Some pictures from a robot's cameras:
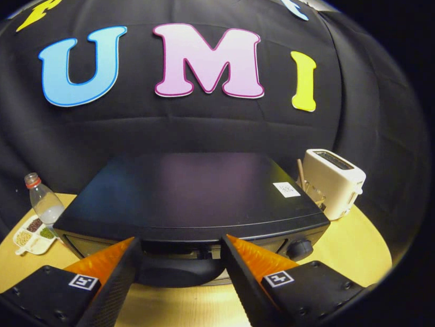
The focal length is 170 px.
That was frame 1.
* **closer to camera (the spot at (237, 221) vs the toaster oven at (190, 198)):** spot at (237, 221)
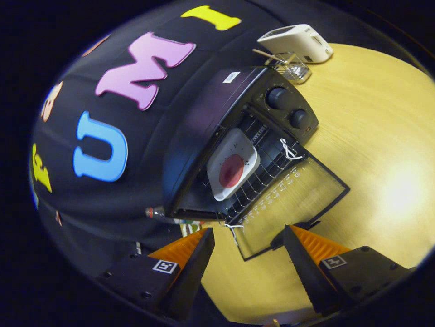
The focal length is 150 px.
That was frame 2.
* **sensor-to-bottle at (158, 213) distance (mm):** 378
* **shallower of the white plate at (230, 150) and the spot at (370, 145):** spot at (370, 145)
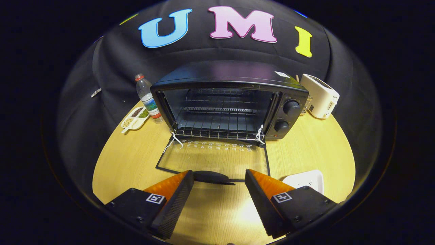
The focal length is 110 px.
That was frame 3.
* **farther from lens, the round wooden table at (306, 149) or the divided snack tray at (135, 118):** divided snack tray
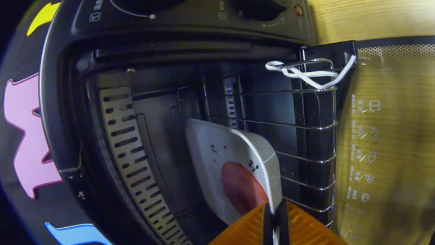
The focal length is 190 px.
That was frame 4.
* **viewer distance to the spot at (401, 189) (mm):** 100
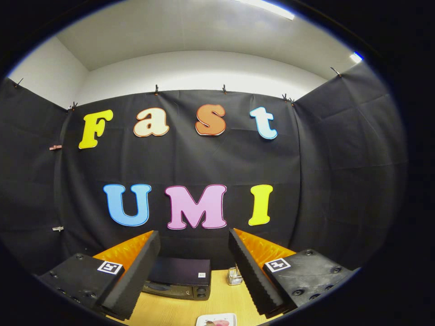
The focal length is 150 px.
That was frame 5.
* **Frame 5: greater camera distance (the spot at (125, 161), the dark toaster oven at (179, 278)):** spot at (125, 161)
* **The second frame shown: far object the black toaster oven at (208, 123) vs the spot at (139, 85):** spot at (139, 85)
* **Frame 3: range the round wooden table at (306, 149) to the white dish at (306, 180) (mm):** 125
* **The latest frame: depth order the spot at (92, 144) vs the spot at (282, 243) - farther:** spot at (282, 243)
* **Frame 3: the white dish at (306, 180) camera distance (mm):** 199
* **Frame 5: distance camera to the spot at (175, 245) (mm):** 748
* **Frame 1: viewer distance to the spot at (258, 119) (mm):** 587
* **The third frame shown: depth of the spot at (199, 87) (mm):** 185
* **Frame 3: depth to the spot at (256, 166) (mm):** 260
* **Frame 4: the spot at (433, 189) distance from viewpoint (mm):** 73
